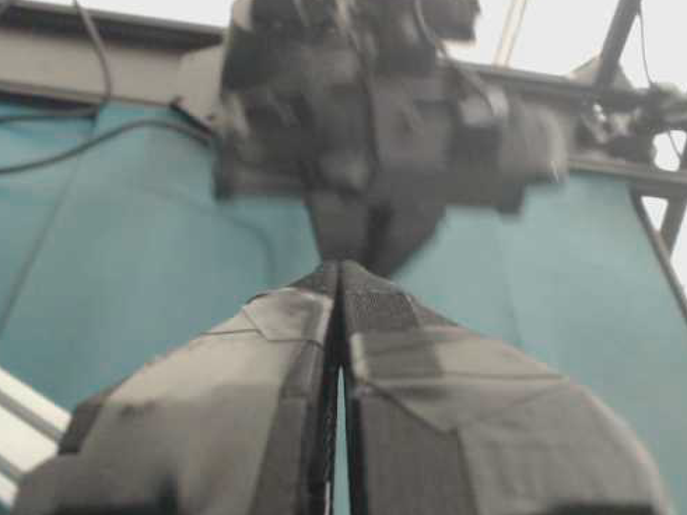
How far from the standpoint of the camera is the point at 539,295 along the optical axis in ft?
2.130

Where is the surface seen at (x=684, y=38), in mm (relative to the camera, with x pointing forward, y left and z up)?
(1054, -407, 261)

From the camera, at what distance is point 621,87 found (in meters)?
0.894

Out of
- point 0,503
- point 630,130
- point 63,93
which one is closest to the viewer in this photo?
point 0,503

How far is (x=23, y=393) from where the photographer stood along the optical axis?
18.59 inches

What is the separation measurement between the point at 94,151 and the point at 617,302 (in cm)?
41.7

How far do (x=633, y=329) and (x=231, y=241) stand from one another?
29.4cm

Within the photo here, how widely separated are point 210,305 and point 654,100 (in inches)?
19.25

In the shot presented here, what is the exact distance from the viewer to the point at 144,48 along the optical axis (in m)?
0.851

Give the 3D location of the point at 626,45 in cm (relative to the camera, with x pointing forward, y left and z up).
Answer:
(87.9, -28.1, 21.1)

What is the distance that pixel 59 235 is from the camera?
0.615 m

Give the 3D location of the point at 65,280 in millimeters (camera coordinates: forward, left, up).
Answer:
(582, 181, -15)

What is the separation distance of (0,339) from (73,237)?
0.106 meters

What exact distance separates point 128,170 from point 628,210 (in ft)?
1.372

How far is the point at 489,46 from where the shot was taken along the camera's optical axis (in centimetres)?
148.8

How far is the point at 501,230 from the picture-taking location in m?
0.706

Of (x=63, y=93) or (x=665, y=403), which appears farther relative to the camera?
(x=63, y=93)

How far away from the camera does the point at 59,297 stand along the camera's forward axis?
0.569m

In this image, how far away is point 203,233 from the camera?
645 millimetres

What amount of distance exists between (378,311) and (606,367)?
51.7 cm

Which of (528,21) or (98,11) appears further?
(528,21)

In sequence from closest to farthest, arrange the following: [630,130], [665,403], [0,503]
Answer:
1. [0,503]
2. [665,403]
3. [630,130]

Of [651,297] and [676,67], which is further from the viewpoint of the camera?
[676,67]
